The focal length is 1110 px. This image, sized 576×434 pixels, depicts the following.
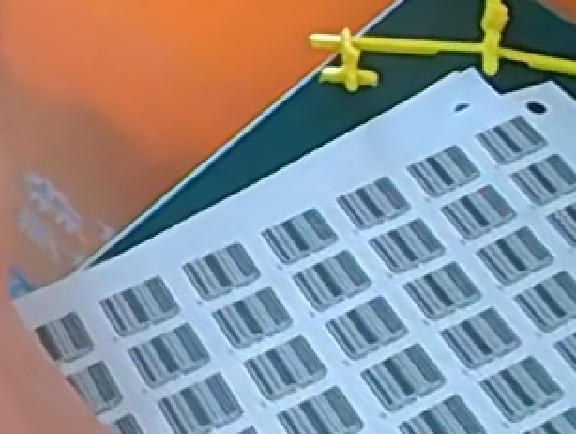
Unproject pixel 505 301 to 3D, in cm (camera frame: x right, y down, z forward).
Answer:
(4.7, 1.8, 24.8)

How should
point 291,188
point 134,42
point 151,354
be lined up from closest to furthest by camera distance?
1. point 151,354
2. point 291,188
3. point 134,42

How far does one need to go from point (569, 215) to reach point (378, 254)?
0.046m

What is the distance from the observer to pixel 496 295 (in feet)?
0.814

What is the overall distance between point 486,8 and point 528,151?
49mm

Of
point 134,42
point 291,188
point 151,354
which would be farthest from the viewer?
point 134,42

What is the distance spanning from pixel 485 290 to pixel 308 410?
0.050m

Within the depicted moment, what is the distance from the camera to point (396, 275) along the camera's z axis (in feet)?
0.812

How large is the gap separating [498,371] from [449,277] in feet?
0.077

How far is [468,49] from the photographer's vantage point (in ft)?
0.960

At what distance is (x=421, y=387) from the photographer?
0.232m

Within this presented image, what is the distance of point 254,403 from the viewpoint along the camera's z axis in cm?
22.6

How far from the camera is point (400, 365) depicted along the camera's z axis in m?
0.235

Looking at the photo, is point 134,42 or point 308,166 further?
point 134,42

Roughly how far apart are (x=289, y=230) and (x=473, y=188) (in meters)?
0.046

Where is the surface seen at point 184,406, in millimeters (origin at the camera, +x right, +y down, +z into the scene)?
(-21, 38, 223)

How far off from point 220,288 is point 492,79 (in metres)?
0.096

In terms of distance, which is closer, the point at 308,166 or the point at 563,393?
the point at 563,393

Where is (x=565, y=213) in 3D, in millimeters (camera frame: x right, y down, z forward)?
(63, -1, 262)

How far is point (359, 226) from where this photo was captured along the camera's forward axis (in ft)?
0.837

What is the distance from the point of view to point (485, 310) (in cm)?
24.5

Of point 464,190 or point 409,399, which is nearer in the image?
point 409,399

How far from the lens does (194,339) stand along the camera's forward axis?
0.233m
